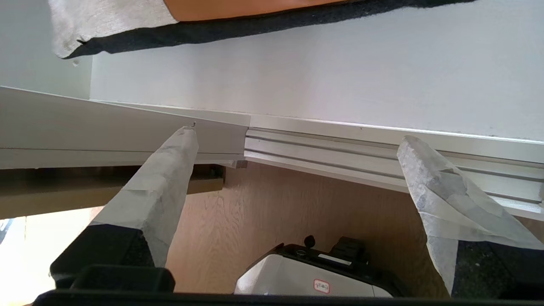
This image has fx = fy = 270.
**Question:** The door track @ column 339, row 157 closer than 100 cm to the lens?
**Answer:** yes

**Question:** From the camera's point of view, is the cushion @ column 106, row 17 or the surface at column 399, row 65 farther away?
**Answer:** cushion @ column 106, row 17

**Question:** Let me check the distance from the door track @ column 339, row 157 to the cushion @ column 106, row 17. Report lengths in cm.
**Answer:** 60.1

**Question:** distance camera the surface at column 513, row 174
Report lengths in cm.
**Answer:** 54.3

